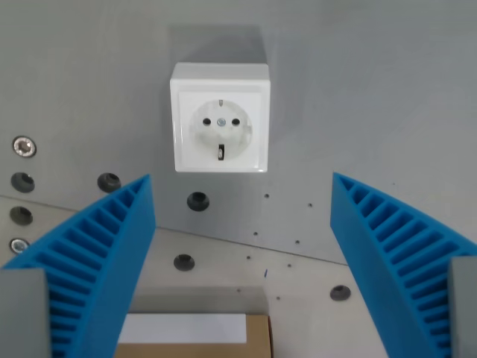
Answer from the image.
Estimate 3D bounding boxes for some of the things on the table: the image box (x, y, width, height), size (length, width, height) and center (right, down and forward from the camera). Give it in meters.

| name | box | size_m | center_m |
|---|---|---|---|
| white power socket | [171, 63, 99, 109] | [0.061, 0.060, 0.049] | [-0.011, -0.043, 0.303] |

